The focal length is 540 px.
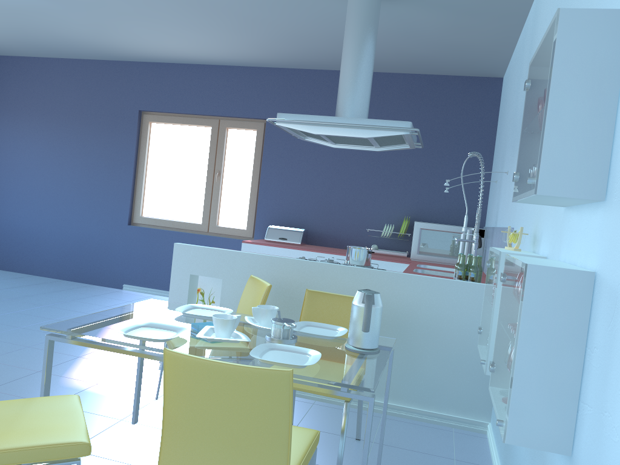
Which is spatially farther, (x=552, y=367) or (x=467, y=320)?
(x=467, y=320)

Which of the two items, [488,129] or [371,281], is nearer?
[371,281]

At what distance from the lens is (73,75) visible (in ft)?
19.8

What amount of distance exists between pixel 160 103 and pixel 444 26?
323cm

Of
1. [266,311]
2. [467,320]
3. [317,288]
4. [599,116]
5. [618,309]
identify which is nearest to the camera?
[618,309]

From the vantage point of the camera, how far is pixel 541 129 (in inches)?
51.9

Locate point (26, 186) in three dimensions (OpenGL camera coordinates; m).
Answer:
(-3.28, 0.54, -6.21)

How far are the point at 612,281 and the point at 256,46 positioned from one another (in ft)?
13.8

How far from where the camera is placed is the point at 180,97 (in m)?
5.72

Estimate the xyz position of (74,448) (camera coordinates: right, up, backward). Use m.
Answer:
(-0.65, -0.60, -1.49)

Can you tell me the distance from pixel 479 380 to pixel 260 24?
306cm

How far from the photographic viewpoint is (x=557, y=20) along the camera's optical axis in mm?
1293

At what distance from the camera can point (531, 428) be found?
1.32 m

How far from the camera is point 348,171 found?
5292 mm

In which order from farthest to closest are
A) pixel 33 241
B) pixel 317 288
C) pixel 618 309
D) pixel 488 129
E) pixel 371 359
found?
pixel 33 241 > pixel 488 129 > pixel 317 288 > pixel 371 359 > pixel 618 309

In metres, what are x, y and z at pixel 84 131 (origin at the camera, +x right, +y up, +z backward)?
(-2.53, 1.14, -6.01)

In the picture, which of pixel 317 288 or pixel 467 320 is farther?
pixel 317 288

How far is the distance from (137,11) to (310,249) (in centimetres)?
241

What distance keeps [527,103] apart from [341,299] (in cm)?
133

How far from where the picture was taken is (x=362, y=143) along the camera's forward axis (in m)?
3.48

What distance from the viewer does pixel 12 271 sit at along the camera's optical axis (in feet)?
20.6

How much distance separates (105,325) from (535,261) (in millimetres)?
1484

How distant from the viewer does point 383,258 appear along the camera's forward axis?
15.4 ft
